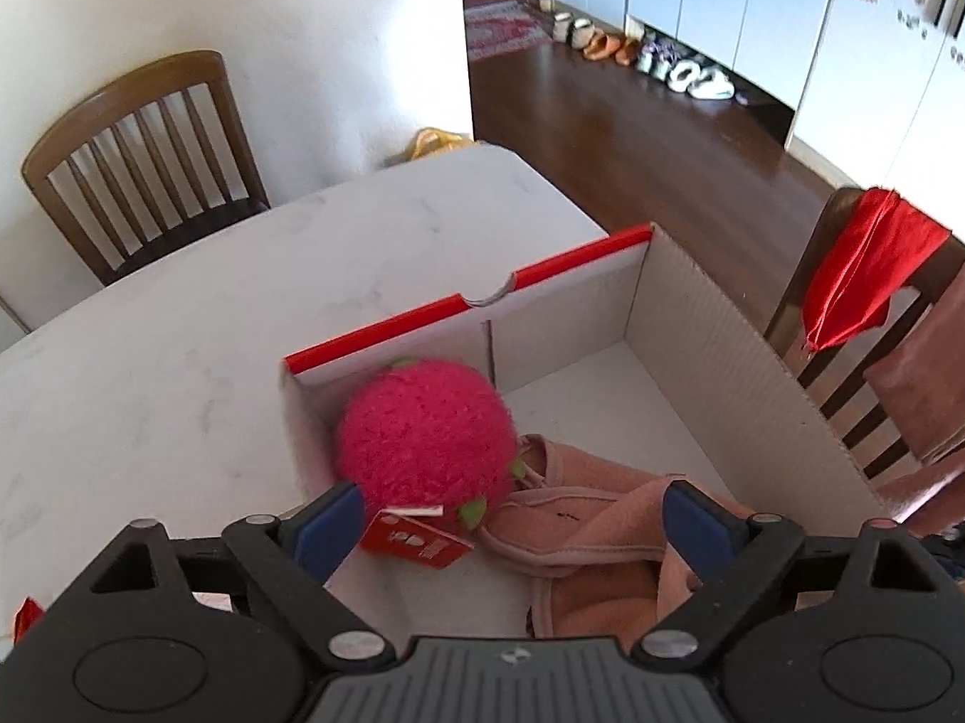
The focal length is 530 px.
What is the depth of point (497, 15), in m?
2.444
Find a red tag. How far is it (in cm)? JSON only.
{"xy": [413, 539], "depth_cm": 23.0}
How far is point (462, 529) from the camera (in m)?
0.238
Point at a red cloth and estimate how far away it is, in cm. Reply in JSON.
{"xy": [868, 272], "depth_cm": 46.1}
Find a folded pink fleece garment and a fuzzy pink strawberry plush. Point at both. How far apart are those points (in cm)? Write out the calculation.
Folded pink fleece garment: at (591, 549), depth ~ 23.6 cm
Fuzzy pink strawberry plush: at (424, 432), depth ~ 22.9 cm
Offset across the image ~ 9.4 cm
Depth offset = 23.6 - 22.9 = 0.7 cm
Total distance = sqrt(offset across the image**2 + depth offset**2) = sqrt(9.4**2 + 0.7**2) = 9.4 cm
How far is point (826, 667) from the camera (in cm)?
4.9
